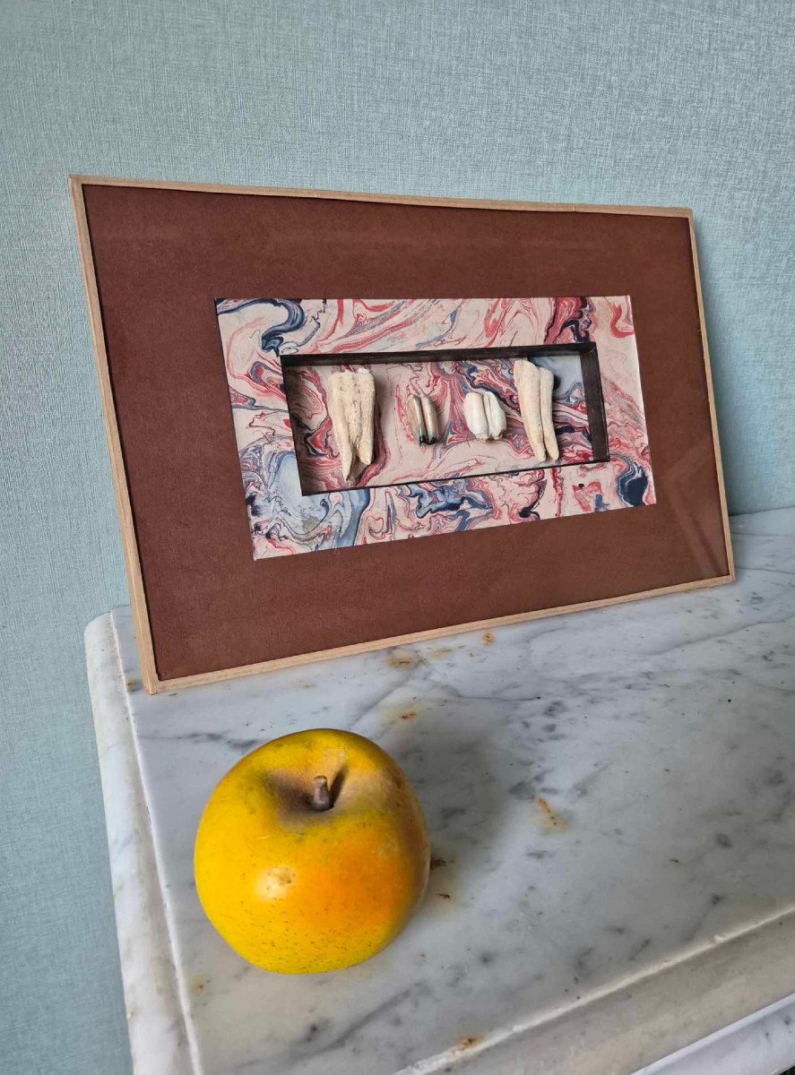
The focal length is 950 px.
the yellow apple located at x=312, y=853 to the framed display case located at x=393, y=413 straight line - 27.1 centimeters
camera-to-yellow apple distance - 25.4 centimeters
depth of pixel x=730, y=314 - 58.6 centimeters
Euclidean pixel x=730, y=314–pixel x=473, y=575 - 25.7 centimeters
camera range to the framed display case - 48.0 centimeters
range to pixel x=269, y=51 - 47.3 centimeters
Euclidean pixel x=269, y=51–pixel x=235, y=614 - 28.2 centimeters
